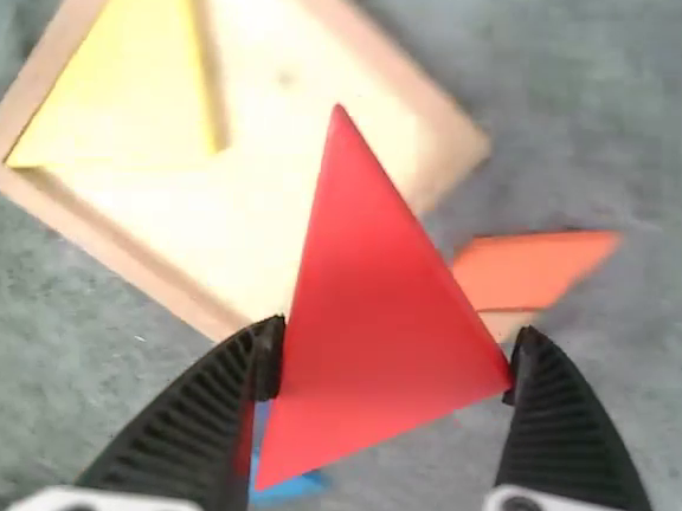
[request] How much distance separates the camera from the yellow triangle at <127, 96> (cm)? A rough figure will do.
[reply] About 17cm
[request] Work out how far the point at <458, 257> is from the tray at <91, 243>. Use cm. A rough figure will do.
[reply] About 13cm
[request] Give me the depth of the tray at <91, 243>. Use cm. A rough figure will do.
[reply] About 19cm
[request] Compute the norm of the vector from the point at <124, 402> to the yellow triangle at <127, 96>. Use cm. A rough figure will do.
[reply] About 13cm
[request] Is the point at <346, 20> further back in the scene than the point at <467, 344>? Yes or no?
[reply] Yes
